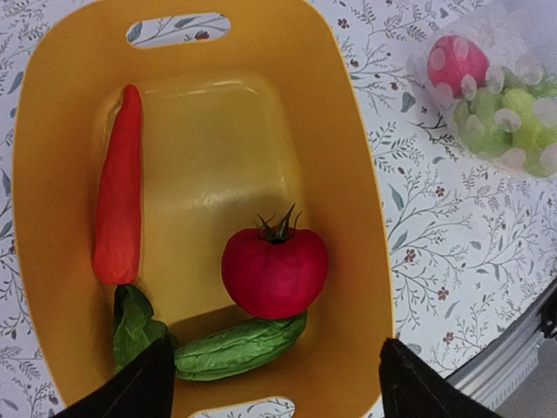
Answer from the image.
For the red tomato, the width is 7.9 cm.
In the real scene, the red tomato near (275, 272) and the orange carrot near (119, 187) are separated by 13.7 cm, point to point.
